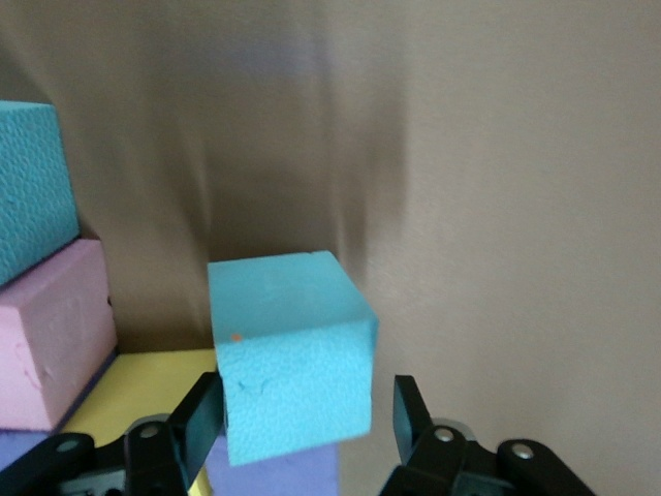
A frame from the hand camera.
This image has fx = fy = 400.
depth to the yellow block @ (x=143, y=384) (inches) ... 7.7
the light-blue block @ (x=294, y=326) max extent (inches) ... 3.2
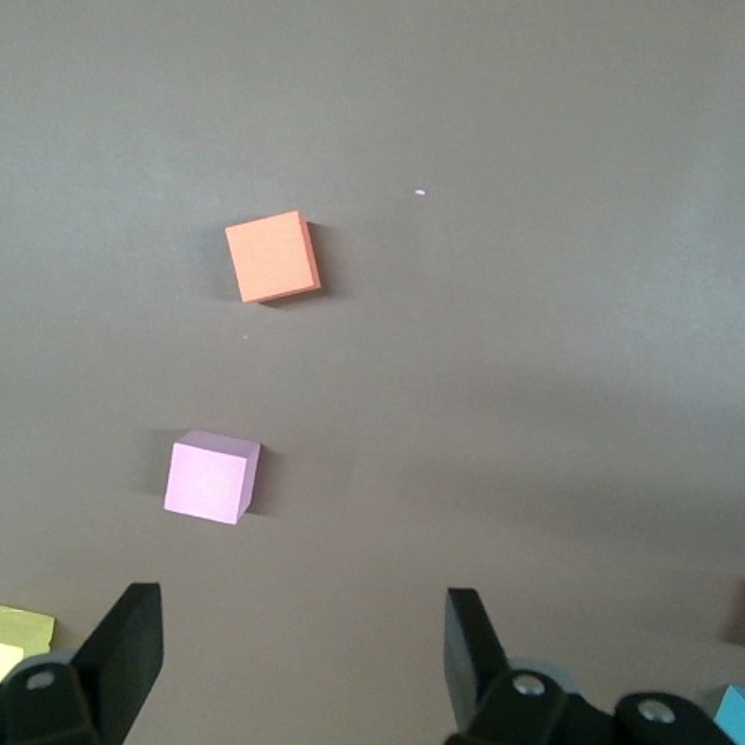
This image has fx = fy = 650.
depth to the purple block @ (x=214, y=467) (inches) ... 21.2
